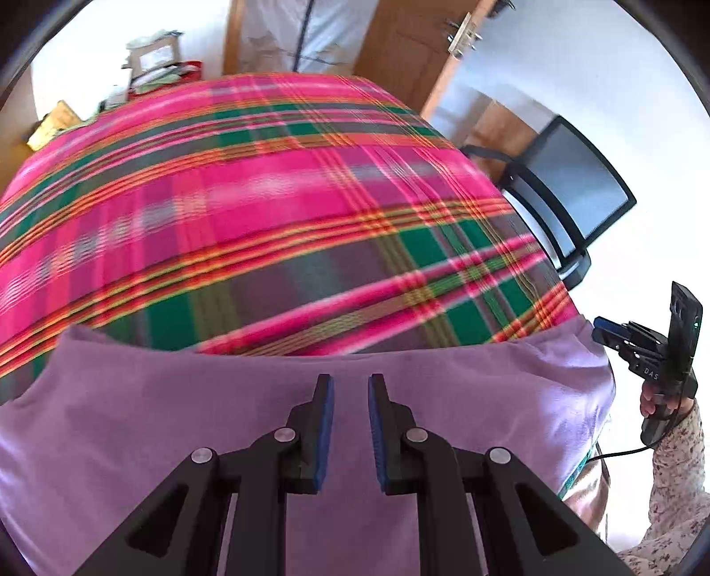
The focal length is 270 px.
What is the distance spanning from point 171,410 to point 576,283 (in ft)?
2.822

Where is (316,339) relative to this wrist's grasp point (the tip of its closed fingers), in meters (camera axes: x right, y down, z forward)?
(-0.022, -0.018, 0.038)

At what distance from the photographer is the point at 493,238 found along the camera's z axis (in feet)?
0.874

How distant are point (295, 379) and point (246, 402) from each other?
0.028 meters

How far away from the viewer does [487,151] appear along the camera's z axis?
2.444ft

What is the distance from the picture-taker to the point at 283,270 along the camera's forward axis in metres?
0.182

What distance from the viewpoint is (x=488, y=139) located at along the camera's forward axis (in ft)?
3.020

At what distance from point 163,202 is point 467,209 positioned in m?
0.307

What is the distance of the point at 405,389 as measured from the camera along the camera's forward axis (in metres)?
0.153

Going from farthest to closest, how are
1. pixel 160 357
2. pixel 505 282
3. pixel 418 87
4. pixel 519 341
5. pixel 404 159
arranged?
pixel 418 87, pixel 404 159, pixel 505 282, pixel 519 341, pixel 160 357

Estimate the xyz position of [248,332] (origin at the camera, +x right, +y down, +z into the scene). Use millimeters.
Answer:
(-63, 13, 158)

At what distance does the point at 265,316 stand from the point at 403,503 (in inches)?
5.37

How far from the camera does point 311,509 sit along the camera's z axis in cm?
11.0

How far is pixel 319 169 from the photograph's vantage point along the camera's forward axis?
238mm

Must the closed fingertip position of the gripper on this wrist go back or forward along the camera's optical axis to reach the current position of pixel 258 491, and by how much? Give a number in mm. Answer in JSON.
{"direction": "back", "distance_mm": 77}

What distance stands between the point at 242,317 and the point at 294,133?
231mm

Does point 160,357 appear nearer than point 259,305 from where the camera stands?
Yes

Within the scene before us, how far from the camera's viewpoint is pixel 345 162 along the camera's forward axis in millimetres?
254

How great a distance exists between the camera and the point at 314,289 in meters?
0.182

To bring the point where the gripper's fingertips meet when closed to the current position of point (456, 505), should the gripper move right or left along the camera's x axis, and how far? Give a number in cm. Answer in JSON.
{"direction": "right", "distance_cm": 2.4}

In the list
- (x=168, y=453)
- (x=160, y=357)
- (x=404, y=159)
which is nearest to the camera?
(x=168, y=453)

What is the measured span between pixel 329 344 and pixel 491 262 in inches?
7.31

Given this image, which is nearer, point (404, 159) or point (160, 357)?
point (160, 357)

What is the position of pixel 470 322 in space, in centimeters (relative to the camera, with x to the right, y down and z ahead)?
(9.5, 0.9, 20.7)

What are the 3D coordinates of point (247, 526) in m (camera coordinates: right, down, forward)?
(-0.023, 0.046, 0.042)

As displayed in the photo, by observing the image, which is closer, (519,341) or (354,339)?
(354,339)

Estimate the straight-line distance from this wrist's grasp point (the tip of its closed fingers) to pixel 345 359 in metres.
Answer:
0.023
